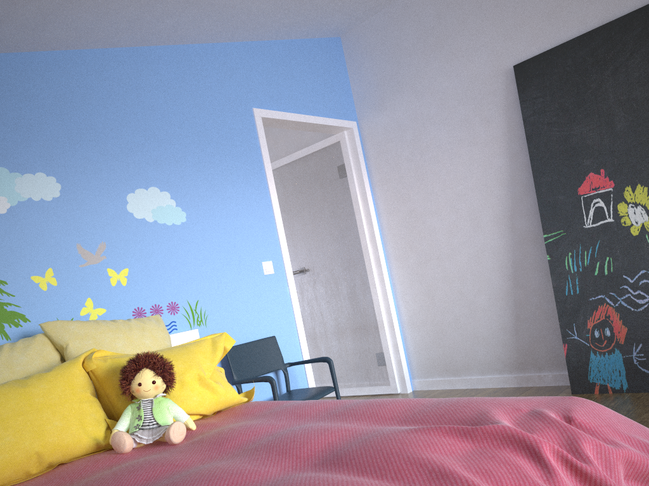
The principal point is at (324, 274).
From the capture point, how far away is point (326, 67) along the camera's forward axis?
13.9 ft

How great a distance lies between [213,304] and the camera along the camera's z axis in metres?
3.16

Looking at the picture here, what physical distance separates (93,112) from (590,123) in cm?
269

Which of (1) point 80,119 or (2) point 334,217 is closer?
(1) point 80,119

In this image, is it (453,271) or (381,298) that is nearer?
(453,271)

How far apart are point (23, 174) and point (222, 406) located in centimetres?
142

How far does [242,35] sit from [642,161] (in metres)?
2.45

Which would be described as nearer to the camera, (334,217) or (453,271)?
(453,271)

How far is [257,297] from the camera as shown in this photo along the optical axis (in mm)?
3387

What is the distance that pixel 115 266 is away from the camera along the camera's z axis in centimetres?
279

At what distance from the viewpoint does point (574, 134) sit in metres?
3.22

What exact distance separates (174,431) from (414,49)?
3.22 meters

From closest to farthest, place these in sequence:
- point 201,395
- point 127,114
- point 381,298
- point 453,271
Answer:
point 201,395, point 127,114, point 453,271, point 381,298

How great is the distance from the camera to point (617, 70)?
306cm

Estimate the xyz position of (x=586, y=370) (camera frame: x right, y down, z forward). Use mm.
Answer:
(1492, 551, 3196)

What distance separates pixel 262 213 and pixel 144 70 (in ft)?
3.45

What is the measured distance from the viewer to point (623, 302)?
3.06 m

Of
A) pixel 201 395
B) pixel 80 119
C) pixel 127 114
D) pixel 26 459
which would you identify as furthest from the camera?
pixel 127 114

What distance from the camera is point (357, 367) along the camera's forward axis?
14.8ft

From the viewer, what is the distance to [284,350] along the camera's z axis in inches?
136

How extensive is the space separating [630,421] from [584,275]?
190 centimetres

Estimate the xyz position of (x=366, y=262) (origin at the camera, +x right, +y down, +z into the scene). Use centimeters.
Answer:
(33, -9, 434)

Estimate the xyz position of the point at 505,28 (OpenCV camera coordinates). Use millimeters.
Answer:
(1134, -1542, 3517)
